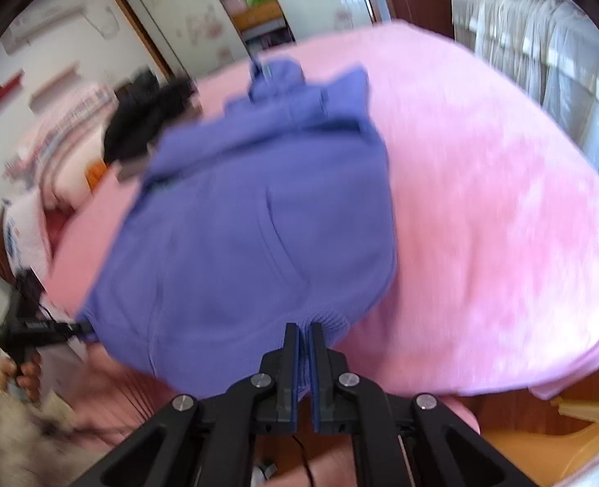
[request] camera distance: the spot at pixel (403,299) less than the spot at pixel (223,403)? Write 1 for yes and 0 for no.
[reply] 0
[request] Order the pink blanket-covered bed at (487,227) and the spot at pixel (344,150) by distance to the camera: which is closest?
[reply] The pink blanket-covered bed at (487,227)
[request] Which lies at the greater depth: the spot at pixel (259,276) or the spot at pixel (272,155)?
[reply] The spot at pixel (272,155)
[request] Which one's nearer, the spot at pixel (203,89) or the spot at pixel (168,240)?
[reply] The spot at pixel (168,240)
